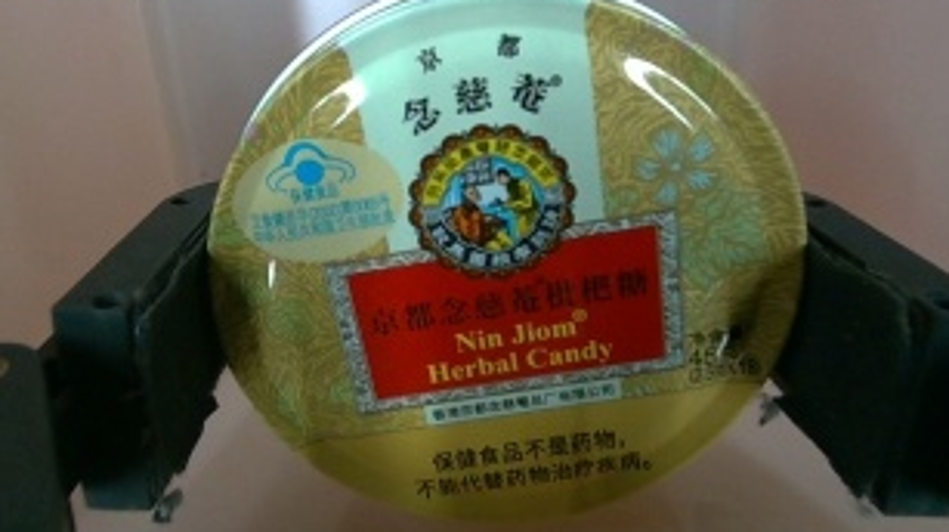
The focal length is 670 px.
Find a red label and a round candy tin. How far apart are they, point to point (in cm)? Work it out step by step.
Red label: pixel (462, 329), depth ≈ 7.2 cm
Round candy tin: pixel (505, 236), depth ≈ 6.9 cm
Difference in the image plane ≈ 1.1 cm
Depth difference = 7.2 - 6.9 = 0.3 cm
Distance = √(difference in the image plane² + depth difference²) = √(1.1² + 0.3²) = 1.1 cm
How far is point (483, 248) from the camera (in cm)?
6.9
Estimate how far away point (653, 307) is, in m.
0.072
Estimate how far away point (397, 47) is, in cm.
6.4
